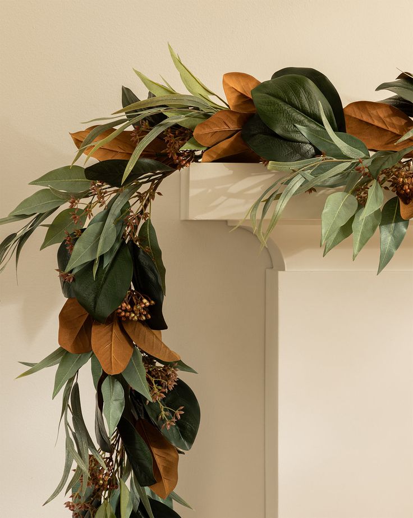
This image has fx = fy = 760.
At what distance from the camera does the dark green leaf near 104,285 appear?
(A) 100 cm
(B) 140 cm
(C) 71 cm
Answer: (A)
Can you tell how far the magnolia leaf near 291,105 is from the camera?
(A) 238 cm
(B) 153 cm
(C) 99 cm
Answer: (C)
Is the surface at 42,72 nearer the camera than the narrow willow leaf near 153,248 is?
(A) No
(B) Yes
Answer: (A)
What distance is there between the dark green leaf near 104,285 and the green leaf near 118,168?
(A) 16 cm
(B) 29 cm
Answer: (A)
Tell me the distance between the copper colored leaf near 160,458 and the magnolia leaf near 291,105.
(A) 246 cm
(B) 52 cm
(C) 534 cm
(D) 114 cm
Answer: (B)
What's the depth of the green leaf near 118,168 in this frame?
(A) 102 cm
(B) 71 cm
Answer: (A)
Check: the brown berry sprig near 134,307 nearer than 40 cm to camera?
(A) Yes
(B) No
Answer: (B)
